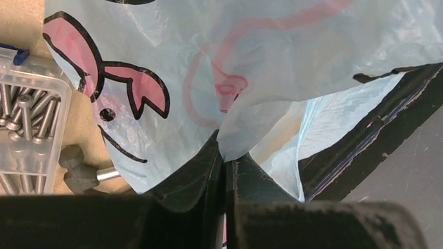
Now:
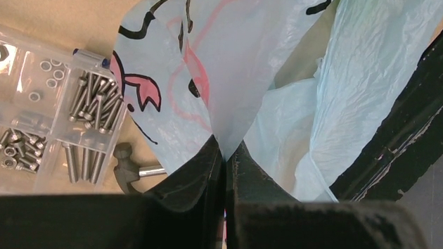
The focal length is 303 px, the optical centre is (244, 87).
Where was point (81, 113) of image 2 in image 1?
[2, 122]
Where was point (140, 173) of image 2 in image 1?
[98, 177]
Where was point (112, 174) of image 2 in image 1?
[62, 181]
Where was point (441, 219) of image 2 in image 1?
[418, 172]
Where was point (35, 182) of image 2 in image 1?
out of view
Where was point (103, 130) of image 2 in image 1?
[38, 140]
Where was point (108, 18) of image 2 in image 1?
out of view
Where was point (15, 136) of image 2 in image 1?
out of view
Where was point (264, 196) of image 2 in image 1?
on the gripper
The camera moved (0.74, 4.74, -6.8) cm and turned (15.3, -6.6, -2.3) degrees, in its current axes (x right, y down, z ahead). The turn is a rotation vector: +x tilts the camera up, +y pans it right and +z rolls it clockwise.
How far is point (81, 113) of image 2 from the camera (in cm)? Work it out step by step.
Same point in image 1: (2, 122)
Lens distortion: small
Without the rotation = (2, 122) rotated by (-15.3, 6.6, 2.3) degrees = (39, 193)
Shift in y = 193 − 113 = 80 px
Pixels from centre = 193 − 87 = 106 px
Depth = (focal length × move down − pixels from centre × move ahead) / shift = (303 × 4.74 − 106 × (-6.8)) / 80 = (1436.22 − (-720.8)) / 80 = 2157.02 / 80 = 27.0 cm
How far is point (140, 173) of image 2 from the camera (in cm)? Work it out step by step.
Same point in image 1: (98, 177)
Lens distortion: small
Without the rotation = (98, 177) rotated by (-15.3, 6.6, 2.3) degrees = (119, 262)
Shift in y = 262 − 173 = 89 px
Pixels from centre = 262 − 87 = 175 px
Depth = (focal length × move down − pixels from centre × move ahead) / shift = (303 × 4.74 − 175 × (-6.8)) / 89 = (1436.22 − (-1190)) / 89 = 2626.22 / 89 = 29.5 cm
